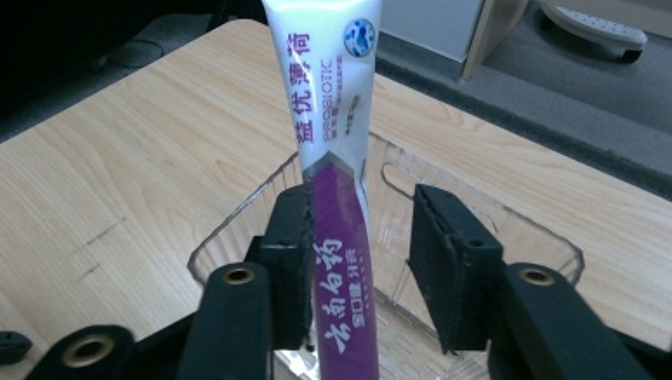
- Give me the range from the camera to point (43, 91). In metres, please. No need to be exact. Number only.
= 1.25
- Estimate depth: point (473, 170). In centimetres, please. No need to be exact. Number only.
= 30
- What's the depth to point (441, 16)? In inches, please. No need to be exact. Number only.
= 50
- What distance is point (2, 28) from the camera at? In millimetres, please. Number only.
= 1033
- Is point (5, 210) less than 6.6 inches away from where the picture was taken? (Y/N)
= N
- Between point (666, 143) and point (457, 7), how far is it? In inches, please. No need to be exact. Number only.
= 30
